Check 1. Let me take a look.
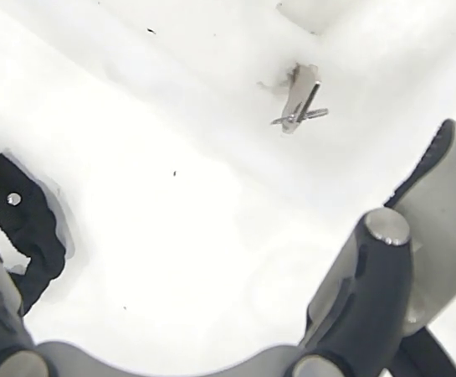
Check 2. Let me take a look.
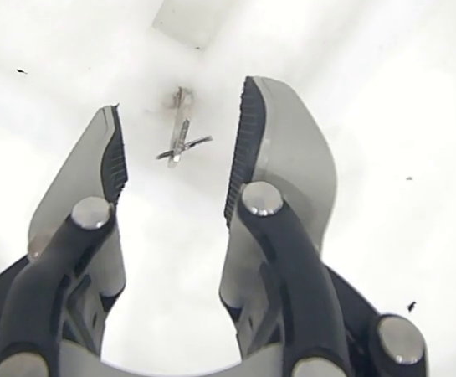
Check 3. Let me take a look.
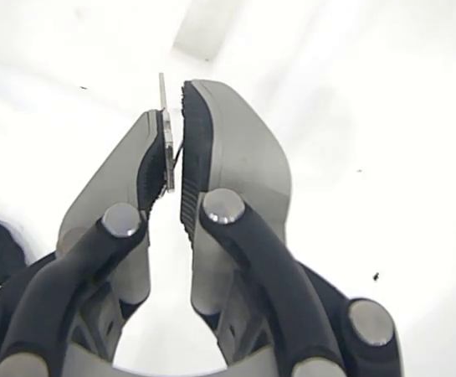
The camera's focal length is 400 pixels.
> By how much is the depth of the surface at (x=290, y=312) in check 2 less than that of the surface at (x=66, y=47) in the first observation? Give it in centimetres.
11.6 cm
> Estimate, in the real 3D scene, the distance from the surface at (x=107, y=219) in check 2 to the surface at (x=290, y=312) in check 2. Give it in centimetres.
roughly 4.1 cm
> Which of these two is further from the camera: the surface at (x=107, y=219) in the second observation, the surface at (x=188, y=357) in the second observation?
the surface at (x=188, y=357) in the second observation
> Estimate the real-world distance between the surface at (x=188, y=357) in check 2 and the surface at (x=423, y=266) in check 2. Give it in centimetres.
roughly 15.8 cm
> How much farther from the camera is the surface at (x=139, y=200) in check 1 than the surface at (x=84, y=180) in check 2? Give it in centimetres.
14.3 cm
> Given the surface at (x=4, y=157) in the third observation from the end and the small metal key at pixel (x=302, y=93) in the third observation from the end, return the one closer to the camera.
the small metal key at pixel (x=302, y=93) in the third observation from the end
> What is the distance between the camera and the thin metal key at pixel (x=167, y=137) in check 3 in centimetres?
roughly 11.7 cm
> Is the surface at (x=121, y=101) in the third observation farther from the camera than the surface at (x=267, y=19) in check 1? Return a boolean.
true
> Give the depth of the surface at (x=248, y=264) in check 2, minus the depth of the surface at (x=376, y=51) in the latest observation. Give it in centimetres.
-13.8 cm
